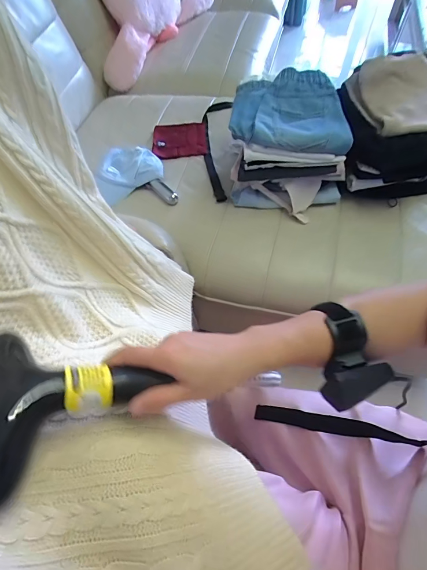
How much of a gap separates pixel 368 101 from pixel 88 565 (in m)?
0.993

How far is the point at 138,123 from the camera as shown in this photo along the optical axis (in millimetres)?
1204

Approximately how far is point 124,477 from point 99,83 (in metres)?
1.529

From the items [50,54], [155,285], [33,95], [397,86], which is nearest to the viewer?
[33,95]

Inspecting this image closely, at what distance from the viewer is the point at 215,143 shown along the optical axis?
108.5cm

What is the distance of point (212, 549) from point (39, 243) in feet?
1.116

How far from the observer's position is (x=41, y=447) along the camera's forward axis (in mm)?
287

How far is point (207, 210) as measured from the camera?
3.098 feet

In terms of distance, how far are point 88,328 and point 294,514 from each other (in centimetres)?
31.2

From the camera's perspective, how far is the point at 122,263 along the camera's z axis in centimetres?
46.9

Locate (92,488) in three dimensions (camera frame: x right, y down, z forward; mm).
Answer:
(-98, 165, 273)

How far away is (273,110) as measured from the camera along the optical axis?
0.803 m

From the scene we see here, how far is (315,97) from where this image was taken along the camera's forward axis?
0.809m

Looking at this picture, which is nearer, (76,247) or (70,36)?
(76,247)

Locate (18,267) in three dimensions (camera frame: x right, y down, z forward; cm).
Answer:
(-19.5, -1.8, 33.8)

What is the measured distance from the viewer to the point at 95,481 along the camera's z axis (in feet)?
0.905

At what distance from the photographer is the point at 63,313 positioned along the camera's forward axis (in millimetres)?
377

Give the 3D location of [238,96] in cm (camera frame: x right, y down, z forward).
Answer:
(6.4, -48.0, 85.9)

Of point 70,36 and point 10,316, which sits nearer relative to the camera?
point 10,316

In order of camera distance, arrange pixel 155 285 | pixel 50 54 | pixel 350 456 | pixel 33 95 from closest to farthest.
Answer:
pixel 33 95
pixel 350 456
pixel 155 285
pixel 50 54

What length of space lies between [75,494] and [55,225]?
27.1 centimetres

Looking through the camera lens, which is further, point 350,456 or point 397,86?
point 397,86

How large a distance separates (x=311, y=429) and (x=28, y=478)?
0.366m
